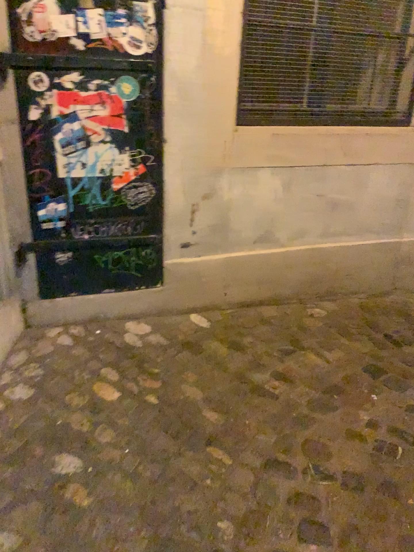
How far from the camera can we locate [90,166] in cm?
195

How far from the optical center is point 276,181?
229 centimetres

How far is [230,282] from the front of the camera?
240cm

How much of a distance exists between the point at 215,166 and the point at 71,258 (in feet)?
2.58

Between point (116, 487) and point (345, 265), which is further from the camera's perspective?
point (345, 265)

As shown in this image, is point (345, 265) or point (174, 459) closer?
point (174, 459)

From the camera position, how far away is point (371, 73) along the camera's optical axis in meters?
2.46

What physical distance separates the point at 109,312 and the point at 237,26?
1423 millimetres

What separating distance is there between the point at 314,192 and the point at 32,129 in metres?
1.39

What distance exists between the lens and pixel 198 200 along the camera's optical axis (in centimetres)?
218

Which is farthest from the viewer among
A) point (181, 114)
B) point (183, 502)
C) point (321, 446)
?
point (181, 114)

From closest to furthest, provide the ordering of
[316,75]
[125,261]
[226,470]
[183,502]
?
[183,502]
[226,470]
[125,261]
[316,75]

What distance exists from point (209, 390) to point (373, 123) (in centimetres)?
166

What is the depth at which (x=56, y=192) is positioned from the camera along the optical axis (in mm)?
1946

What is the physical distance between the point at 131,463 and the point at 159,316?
89cm

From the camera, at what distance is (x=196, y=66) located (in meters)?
1.95

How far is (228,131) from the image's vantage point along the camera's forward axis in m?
2.12

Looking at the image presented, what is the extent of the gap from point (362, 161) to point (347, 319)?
0.84 metres

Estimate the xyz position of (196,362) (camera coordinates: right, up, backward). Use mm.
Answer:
(-44, -406, -2023)

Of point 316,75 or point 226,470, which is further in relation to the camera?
point 316,75

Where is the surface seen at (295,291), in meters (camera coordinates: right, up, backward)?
(0.50, -0.12, -2.57)

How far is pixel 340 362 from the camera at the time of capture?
2105 mm

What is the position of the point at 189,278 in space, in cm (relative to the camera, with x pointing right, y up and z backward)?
(-8, -4, -231)
